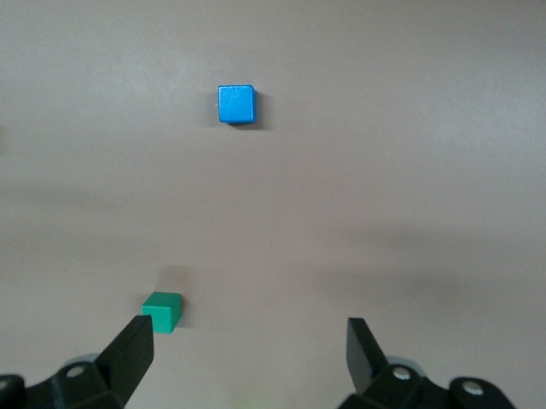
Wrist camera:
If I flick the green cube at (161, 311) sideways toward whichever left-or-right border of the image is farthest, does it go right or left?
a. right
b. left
a
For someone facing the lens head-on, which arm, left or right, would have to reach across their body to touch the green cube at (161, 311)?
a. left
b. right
a
